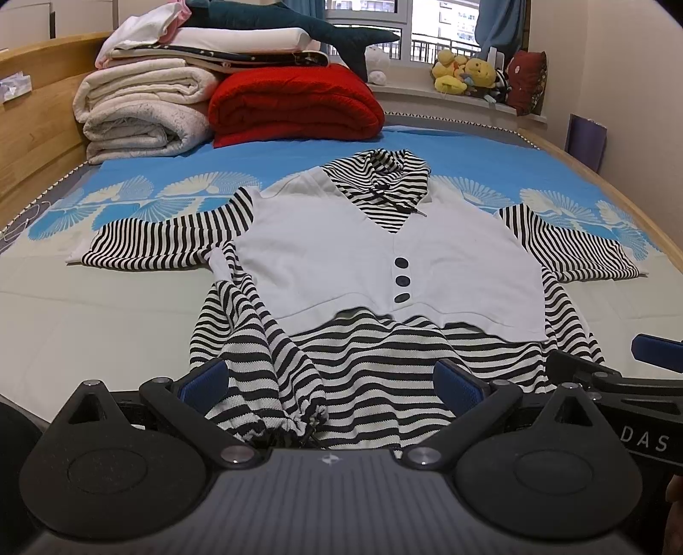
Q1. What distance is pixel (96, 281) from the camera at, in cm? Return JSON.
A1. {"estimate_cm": 41.8}

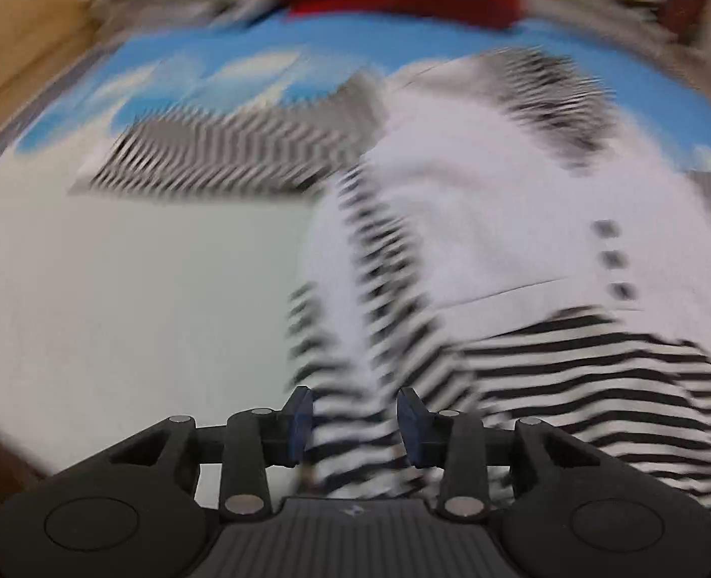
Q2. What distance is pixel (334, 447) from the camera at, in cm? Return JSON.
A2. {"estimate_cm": 18.3}

